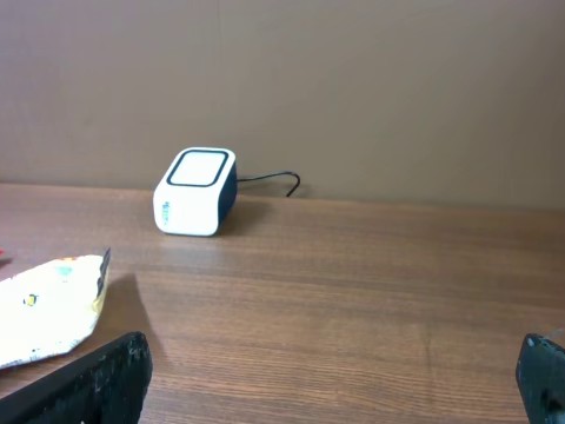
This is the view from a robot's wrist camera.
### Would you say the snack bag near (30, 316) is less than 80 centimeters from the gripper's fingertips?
yes

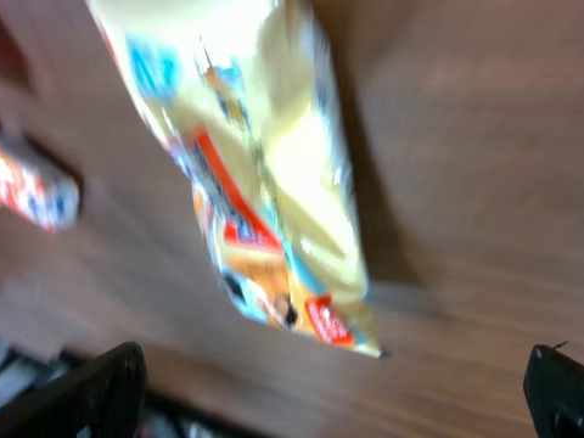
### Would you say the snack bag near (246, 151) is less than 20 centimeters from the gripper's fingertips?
yes

